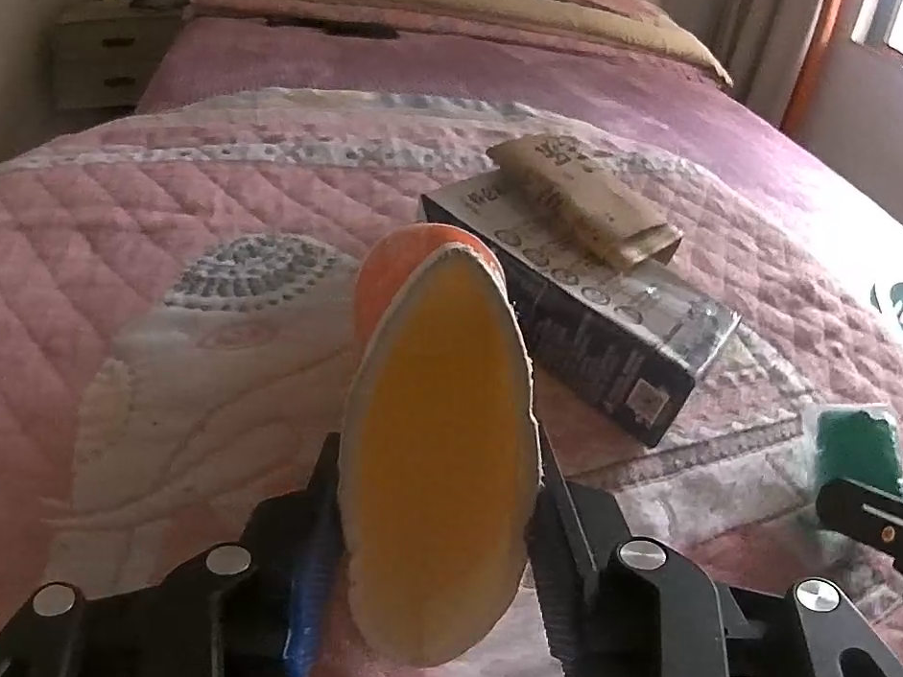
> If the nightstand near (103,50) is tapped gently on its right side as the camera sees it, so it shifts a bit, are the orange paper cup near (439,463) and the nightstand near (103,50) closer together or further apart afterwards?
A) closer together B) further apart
B
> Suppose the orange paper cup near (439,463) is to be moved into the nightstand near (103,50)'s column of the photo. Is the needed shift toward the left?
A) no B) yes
B
